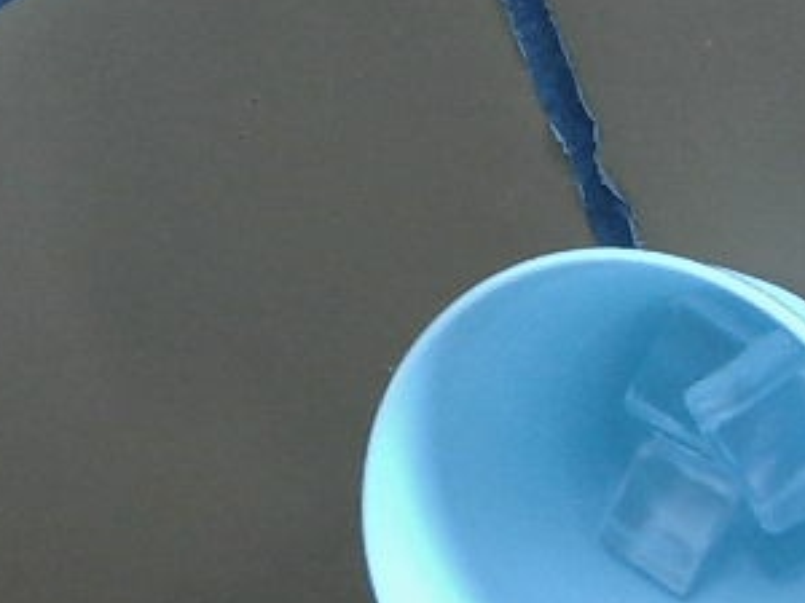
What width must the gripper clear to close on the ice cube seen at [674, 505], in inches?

0.8 in

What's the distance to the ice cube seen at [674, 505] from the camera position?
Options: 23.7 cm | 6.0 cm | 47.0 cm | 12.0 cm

23.7 cm

